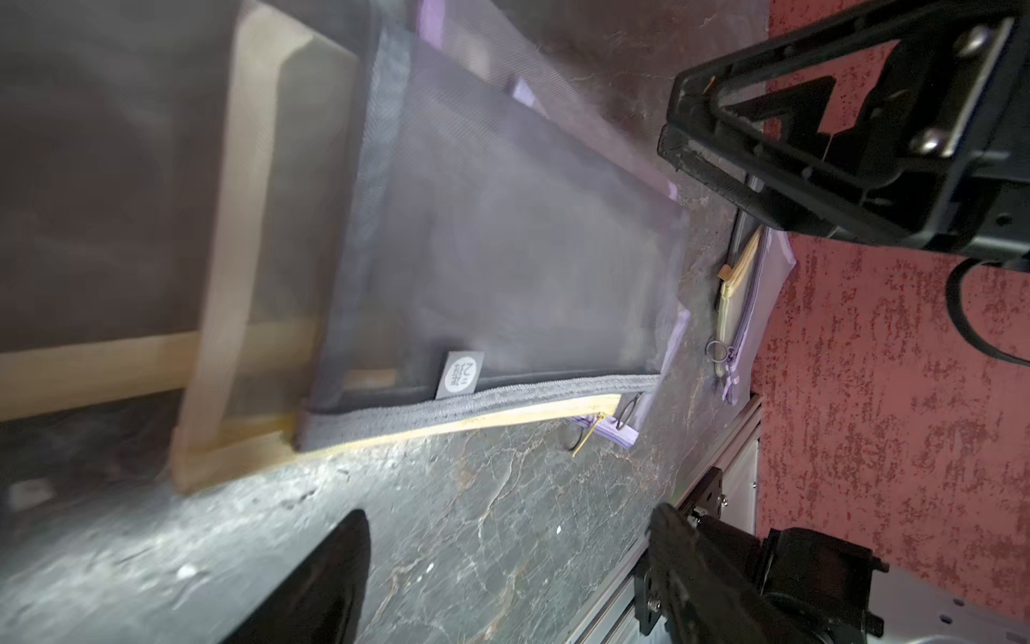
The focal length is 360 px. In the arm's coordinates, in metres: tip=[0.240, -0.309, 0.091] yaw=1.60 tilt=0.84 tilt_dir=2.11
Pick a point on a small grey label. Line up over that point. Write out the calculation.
Small grey label: at (458, 375)
Spot straight below the gripper: (391, 441)
Gap right in the image ≈ 0.032 m
Gap up in the image ≈ 0.020 m
Image right, in the arm's axes = (cos(yaw), sin(yaw)) = (cos(1.60), sin(1.60)) = (-0.029, 1.000)
Image up, in the arm's axes = (-sin(yaw), cos(yaw)) = (-1.000, -0.029)
Move = gap right × image right + gap up × image up = 0.032 × (-0.029, 1.000) + 0.020 × (-1.000, -0.029) = (-0.021, 0.031) m
New position = tip + move = (0.240, -0.309) + (-0.021, 0.031) = (0.219, -0.278) m
Length of the move = √((-0.021)² + 0.031²) = 0.037 m
Lined up to begin with (within 0.02 m)? 0.037 ≥ 0.02, so no
